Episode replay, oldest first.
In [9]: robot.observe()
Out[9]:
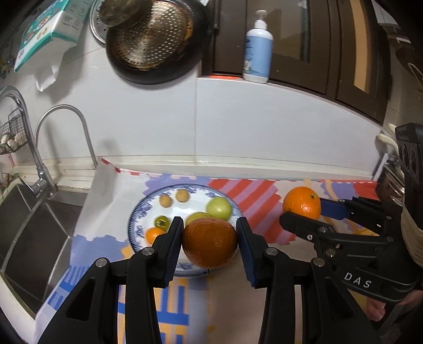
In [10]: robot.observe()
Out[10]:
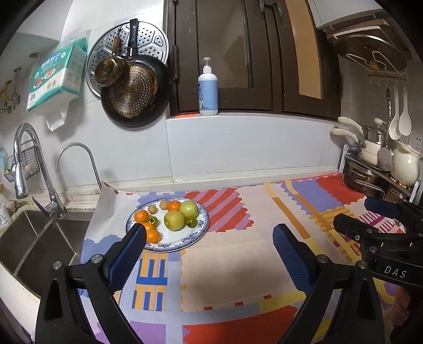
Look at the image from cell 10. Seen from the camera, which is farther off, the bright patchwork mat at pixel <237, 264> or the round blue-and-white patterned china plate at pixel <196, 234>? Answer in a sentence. In terms of distance to the camera, between the bright patchwork mat at pixel <237, 264> and the round blue-and-white patterned china plate at pixel <196, 234> the larger belongs to the round blue-and-white patterned china plate.
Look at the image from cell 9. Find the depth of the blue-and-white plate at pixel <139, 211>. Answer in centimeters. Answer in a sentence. Along the camera's viewing axis, the blue-and-white plate at pixel <139, 211> is 30 centimeters out.
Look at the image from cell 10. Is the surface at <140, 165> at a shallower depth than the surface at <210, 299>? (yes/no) no
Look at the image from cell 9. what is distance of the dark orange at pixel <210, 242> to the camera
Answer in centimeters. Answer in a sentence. The range from the camera to the dark orange at pixel <210, 242> is 9 centimeters.
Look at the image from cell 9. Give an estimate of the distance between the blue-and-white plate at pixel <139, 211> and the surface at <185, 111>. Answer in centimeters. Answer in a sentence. From the blue-and-white plate at pixel <139, 211> to the surface at <185, 111> it is 23 centimeters.
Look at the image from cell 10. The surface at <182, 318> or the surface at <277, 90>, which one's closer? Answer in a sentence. Of the surface at <277, 90> and the surface at <182, 318>, the lower depth value goes to the surface at <182, 318>.
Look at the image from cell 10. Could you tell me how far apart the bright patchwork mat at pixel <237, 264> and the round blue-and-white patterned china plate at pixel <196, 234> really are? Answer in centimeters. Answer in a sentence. The direct distance between the bright patchwork mat at pixel <237, 264> and the round blue-and-white patterned china plate at pixel <196, 234> works out to 12 centimeters.
